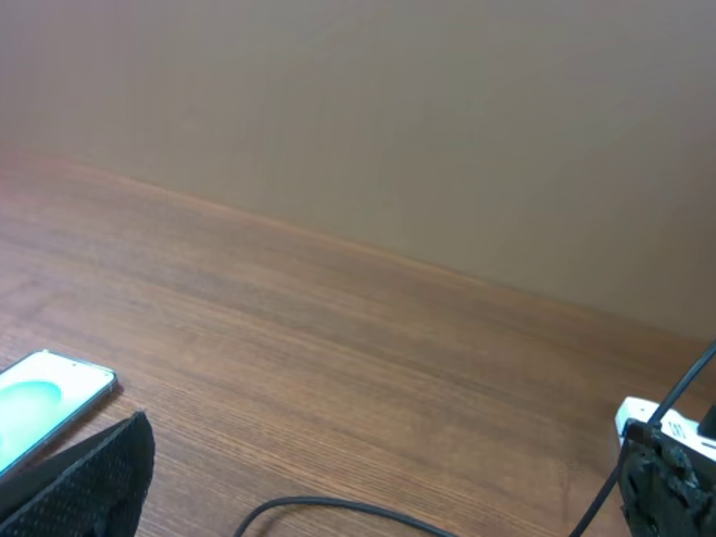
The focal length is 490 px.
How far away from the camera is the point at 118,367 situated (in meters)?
0.368

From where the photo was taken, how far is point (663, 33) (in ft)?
1.519

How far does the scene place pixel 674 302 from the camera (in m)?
0.558

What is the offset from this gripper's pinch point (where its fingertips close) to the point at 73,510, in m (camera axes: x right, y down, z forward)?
(-0.048, 0.002, -0.020)

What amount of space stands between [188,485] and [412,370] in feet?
0.660

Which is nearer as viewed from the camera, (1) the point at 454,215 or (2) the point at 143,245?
(2) the point at 143,245

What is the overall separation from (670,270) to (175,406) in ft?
1.782

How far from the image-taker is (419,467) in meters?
0.325

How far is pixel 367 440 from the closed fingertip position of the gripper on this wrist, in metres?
0.261

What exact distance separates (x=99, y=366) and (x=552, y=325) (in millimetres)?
442

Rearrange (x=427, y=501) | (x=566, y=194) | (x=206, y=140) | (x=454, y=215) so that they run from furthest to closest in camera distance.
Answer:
1. (x=206, y=140)
2. (x=454, y=215)
3. (x=566, y=194)
4. (x=427, y=501)

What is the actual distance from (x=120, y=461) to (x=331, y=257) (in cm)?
51.1

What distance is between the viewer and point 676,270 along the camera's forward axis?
1.785ft

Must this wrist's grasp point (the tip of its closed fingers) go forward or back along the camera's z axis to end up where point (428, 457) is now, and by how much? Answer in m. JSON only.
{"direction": "forward", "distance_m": 0.240}

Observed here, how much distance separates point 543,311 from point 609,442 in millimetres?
207

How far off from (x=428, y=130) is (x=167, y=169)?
1.223ft

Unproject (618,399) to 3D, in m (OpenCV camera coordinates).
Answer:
(0.240, 0.120, 0.430)

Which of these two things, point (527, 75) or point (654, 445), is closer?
point (654, 445)

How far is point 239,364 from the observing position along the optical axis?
39.2 cm

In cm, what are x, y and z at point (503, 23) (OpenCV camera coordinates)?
(15.5, -26.1, 50.3)

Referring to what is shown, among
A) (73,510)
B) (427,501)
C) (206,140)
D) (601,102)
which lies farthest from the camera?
(206,140)

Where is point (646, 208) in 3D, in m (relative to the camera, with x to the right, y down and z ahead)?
(0.329, -0.069, 0.528)

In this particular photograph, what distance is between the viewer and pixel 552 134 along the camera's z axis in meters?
0.530

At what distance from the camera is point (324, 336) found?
1.464 feet

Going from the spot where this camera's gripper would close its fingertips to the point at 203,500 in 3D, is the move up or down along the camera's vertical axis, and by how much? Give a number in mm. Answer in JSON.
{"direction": "down", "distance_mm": 99}

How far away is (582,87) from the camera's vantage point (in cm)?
50.3

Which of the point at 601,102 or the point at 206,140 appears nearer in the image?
the point at 601,102
